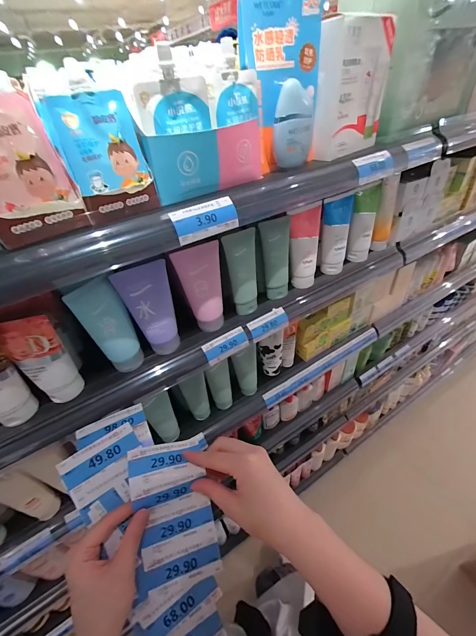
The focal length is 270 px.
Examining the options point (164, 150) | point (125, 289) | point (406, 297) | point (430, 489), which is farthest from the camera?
point (430, 489)

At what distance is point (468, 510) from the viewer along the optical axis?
1260 millimetres

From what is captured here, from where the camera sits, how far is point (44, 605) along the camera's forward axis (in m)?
0.627

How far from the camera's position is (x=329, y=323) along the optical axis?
695 millimetres

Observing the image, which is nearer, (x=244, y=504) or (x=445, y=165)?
(x=244, y=504)

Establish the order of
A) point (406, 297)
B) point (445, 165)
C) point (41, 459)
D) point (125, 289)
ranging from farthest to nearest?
point (406, 297), point (445, 165), point (41, 459), point (125, 289)

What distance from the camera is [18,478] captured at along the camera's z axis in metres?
0.438

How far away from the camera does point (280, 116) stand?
1.143ft

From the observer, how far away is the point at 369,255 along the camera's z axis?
0.620 meters

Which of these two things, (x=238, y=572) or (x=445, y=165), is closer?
(x=445, y=165)

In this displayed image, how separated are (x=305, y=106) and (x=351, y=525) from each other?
5.273 ft

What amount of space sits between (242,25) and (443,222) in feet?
2.217

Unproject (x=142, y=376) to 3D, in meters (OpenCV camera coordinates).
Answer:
(-0.151, 0.092, 0.433)

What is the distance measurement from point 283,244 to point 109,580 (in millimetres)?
481

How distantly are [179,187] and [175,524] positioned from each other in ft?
1.252

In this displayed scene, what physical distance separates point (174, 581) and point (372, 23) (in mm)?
701

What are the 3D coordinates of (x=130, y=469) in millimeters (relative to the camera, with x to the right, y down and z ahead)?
(-119, 167, 301)

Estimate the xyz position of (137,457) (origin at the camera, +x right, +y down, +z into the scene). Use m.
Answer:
(-0.113, 0.156, 0.305)

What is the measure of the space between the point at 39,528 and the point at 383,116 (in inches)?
36.52

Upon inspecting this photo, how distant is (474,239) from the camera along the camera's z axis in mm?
897

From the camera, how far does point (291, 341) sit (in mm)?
675

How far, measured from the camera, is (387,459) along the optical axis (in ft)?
4.693
